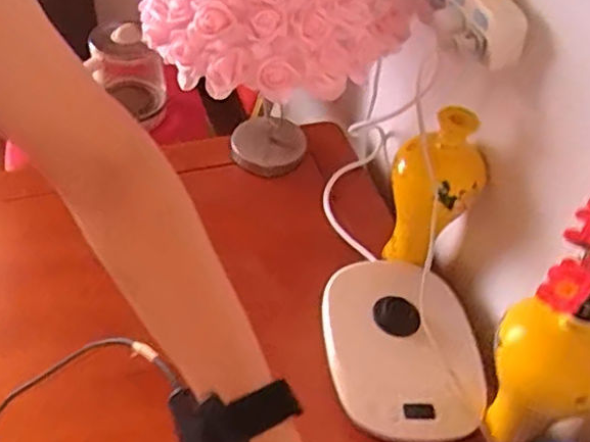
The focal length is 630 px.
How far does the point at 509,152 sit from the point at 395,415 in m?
0.30

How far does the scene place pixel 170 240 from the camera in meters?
0.37

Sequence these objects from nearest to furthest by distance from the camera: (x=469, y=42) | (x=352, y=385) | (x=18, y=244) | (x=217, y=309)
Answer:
1. (x=217, y=309)
2. (x=469, y=42)
3. (x=352, y=385)
4. (x=18, y=244)

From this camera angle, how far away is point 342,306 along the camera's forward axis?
78.2 cm

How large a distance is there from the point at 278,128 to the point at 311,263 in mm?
243

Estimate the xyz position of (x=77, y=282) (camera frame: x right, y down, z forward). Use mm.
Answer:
(-263, 75, 737)

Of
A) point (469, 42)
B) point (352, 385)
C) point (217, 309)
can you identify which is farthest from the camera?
point (352, 385)

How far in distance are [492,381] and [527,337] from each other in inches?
5.00

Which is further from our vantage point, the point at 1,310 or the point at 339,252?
the point at 339,252

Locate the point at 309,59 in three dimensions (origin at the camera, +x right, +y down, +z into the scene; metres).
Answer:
(0.015, -0.178, 0.686)

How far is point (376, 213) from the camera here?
35.64 inches

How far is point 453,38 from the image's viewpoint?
0.66 meters

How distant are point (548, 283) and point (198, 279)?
301mm

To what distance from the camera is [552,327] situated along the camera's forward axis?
0.61m

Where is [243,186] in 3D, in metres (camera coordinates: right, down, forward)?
(-0.078, -0.053, 0.946)

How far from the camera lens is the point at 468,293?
0.82 metres

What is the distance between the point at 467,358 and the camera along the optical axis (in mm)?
736

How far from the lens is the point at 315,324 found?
2.544 feet

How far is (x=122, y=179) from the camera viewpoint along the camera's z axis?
0.36 meters

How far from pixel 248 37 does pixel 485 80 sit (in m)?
0.25

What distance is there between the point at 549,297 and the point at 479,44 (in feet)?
0.87

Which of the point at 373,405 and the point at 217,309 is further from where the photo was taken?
the point at 373,405

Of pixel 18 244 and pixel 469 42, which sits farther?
pixel 18 244
